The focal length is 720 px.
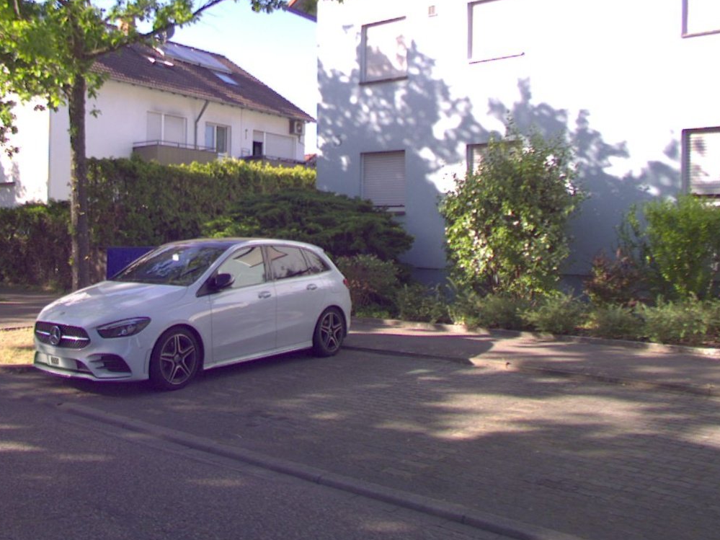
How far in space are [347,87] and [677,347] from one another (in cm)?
858

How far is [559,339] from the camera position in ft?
35.1

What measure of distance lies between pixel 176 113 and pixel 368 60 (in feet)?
43.8

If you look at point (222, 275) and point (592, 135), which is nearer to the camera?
point (222, 275)

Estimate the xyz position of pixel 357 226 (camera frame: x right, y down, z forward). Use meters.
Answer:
(-0.07, -0.78, 13.24)

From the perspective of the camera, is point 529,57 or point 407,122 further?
point 407,122

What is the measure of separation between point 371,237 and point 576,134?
396 centimetres

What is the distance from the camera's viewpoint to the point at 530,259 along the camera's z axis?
1171 centimetres

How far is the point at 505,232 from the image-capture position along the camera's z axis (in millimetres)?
11837

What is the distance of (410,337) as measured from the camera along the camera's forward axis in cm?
1100

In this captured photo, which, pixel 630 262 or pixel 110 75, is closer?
pixel 110 75

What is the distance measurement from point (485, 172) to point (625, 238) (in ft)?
8.51

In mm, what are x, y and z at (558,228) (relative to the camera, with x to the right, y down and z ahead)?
(3005, -652, 11839)

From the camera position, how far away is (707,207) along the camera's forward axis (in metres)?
12.3

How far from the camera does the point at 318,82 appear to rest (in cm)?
1614

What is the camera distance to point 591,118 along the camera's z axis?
1324 cm

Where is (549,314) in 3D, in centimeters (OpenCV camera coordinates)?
(262, 59, 1090)

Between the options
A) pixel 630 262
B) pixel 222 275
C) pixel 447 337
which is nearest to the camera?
pixel 222 275

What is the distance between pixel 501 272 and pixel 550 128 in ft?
10.1

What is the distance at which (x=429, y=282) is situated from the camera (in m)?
15.0

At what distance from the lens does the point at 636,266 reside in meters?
12.1

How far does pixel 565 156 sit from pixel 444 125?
7.91 feet

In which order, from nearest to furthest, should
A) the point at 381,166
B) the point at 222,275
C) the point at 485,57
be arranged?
the point at 222,275 < the point at 485,57 < the point at 381,166
